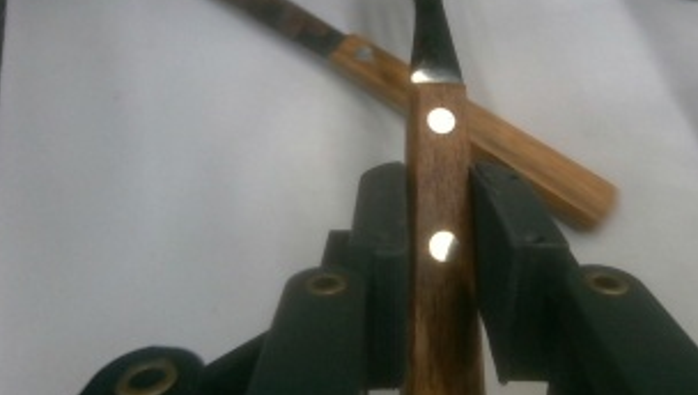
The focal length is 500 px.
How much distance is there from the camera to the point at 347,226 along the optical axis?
0.143 m

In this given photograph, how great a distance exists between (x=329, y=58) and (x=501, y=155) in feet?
0.206

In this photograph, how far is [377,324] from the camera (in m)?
0.073

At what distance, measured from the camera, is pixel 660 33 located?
0.571 ft

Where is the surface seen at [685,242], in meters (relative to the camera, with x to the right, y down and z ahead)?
(0.101, 0.014, 0.141)

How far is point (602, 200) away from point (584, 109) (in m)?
0.041

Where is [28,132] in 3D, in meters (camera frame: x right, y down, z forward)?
(-0.095, -0.020, 0.157)

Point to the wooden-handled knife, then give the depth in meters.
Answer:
(368,56), 0.157 meters

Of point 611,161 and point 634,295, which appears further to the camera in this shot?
point 611,161

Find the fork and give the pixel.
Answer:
(428, 67)

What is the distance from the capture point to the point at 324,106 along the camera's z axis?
6.32 inches

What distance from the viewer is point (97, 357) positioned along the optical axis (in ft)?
0.429

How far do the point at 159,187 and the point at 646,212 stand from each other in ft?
0.477

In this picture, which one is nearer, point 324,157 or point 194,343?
point 194,343

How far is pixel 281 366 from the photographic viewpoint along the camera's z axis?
0.055 meters

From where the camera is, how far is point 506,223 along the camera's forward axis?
0.249 feet

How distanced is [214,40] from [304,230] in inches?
2.99

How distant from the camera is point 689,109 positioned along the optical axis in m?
0.161

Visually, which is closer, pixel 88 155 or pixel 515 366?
pixel 515 366
